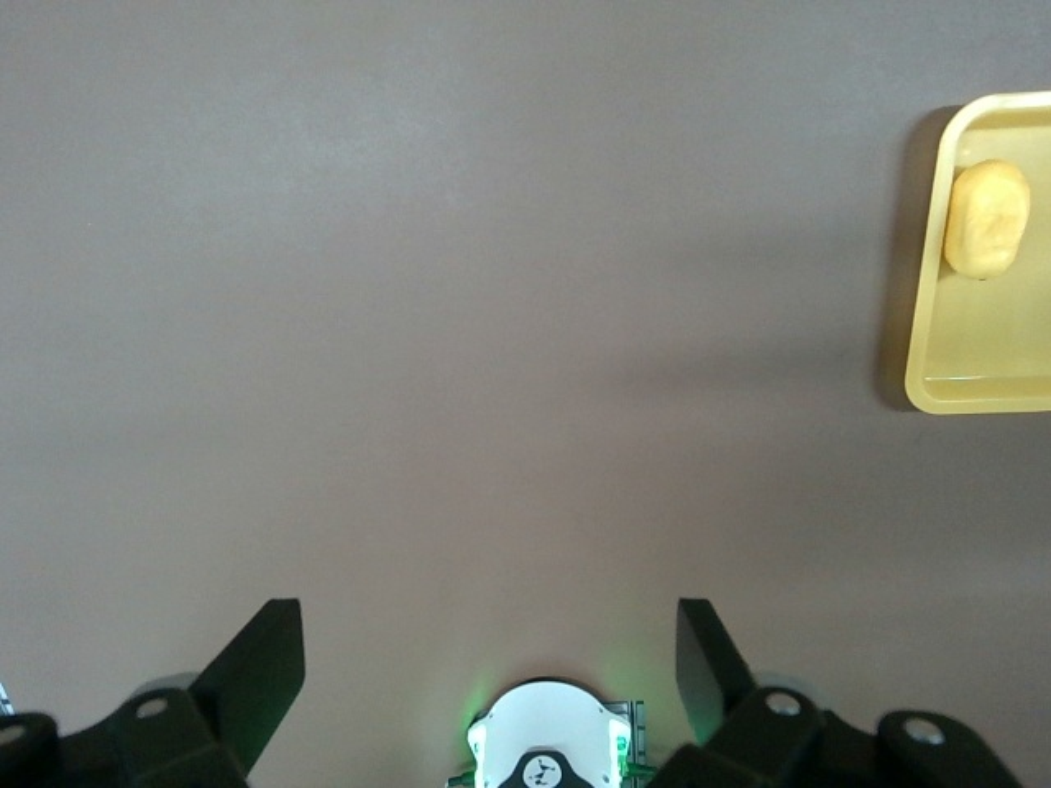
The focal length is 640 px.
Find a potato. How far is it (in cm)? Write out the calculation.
Pixel: (987, 219)
Edges: (977, 279), (997, 159)
Apparent size = √((997 − 977)² + (279 − 159)²) = 122 px
Physical size ≈ 9.3 cm
Depth = focal length × physical size ÷ apparent size = 640 × 9.3 ÷ 122 = 48.8 cm
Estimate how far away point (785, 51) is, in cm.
50.3
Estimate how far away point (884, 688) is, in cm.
68.2
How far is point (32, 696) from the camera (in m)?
0.76
